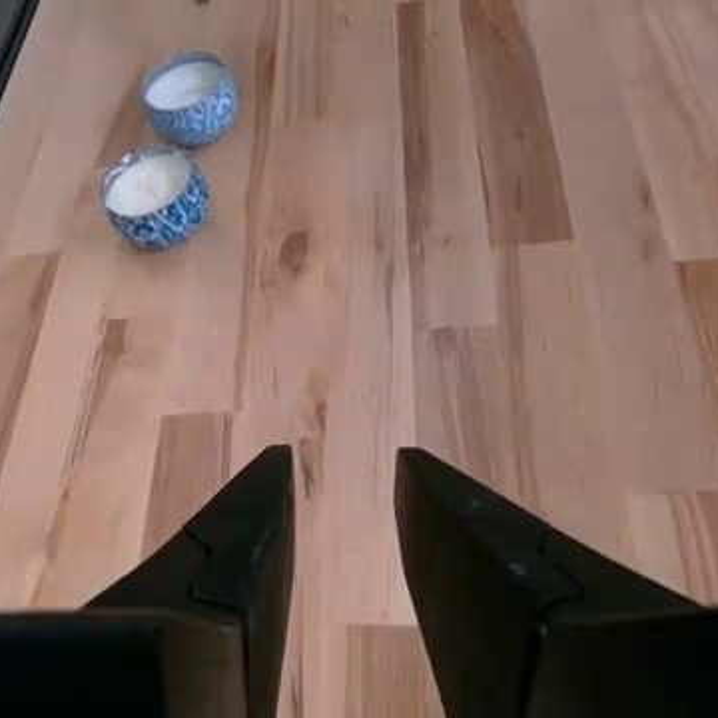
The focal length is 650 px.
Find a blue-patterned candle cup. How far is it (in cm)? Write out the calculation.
Location: (190, 86)
Endpoints: (150, 121), (232, 80)
Size in the image = sqrt((232 - 150)**2 + (121 - 80)**2) = 92 px
True size ~ 6.1 cm
Distance = focal length * true size / size in the image = 650 * 6.1 / 92 = 43.1 cm
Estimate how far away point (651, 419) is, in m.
0.291
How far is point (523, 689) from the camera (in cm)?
6.1
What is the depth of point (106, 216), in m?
0.425
